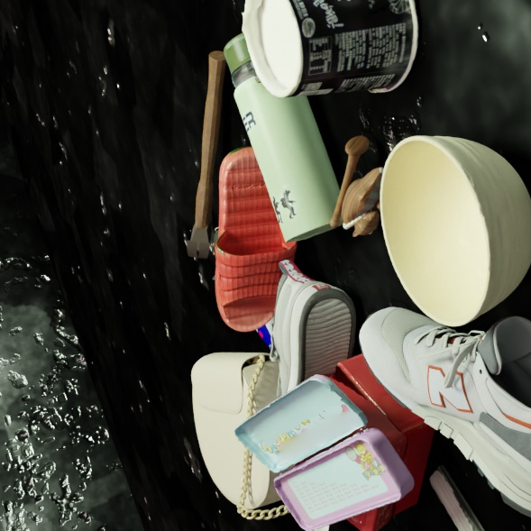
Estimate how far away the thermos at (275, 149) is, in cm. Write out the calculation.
Edge pixels: (242, 34), (313, 236)
Actual size parallel to the image plane ≈ 23.4 cm
Size in the image = √((313 - 242)² + (236 - 34)²) = 214 px
Focal length ≈ 830 px
Distance from the camera = focal length · actual size / size in the image = 830 · 23.4 / 214 = 90.8 cm
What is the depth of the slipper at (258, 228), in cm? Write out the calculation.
Edge pixels: (251, 147), (251, 331)
Actual size parallel to the image plane ≈ 23.1 cm
Size in the image = 331 - 147 = 184 px
Distance from the camera = focal length · actual size / size in the image = 830 · 23.1 / 184 = 104.2 cm
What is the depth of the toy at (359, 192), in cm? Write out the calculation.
Edge pixels: (370, 143), (352, 235)
Actual size parallel to the image plane ≈ 9.3 cm
Size in the image = √((370 - 352)² + (235 - 143)²) = 94 px
Distance from the camera = focal length · actual size / size in the image = 830 · 9.3 / 94 = 82.1 cm
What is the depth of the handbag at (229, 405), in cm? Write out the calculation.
Edge pixels: (233, 352), (243, 518)
Actual size parallel to the image plane ≈ 22.9 cm
Size in the image = √((243 - 233)² + (518 - 352)²) = 166 px
Distance from the camera = focal length · actual size / size in the image = 830 · 22.9 / 166 = 114.5 cm
